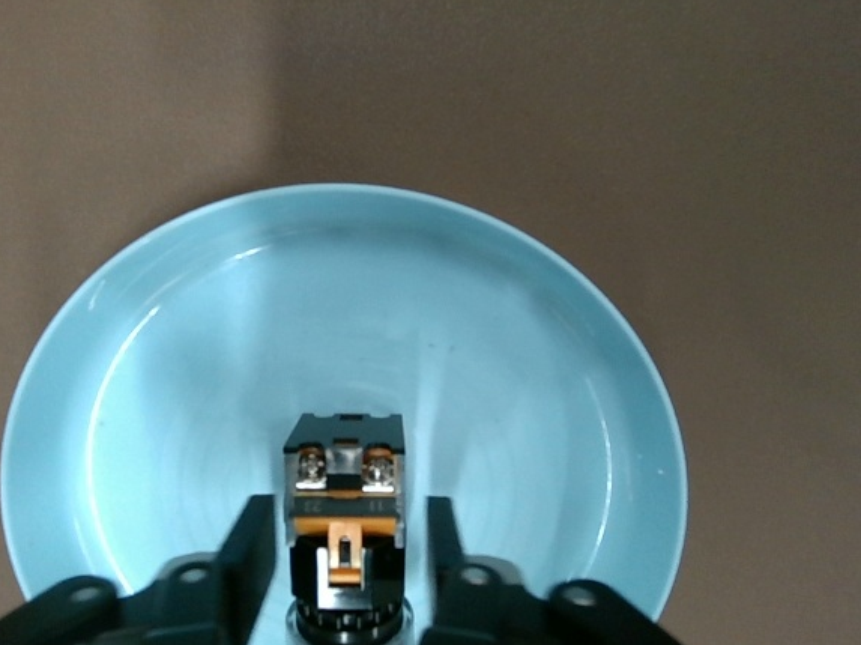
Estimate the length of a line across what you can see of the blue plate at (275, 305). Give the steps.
Physical size ≈ 16.9 cm
Edges: (22, 375), (677, 430)
Apparent size = sqrt((677 - 22)^2 + (430 - 375)^2) = 657 px
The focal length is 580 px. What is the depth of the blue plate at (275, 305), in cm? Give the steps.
Distance = focal length * physical size / apparent size = 580 * 16.9 / 657 = 14.9 cm
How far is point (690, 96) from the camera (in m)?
0.147
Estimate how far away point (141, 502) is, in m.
0.169
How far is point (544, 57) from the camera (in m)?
0.145
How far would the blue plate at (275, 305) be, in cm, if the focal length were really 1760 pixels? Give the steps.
Distance = focal length * physical size / apparent size = 1760 * 16.9 / 657 = 45.3 cm
